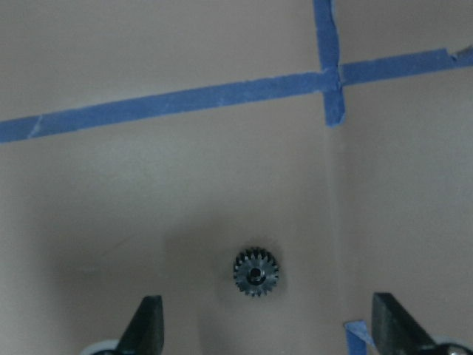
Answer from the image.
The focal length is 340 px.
Query: For a two-finger grasp, how wide is the bearing gear (millimetres)? Return JSON.
Result: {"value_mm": 22}
Query: What's the z-distance of the bearing gear from the camera (millimetres)? Return JSON.
Result: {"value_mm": 166}
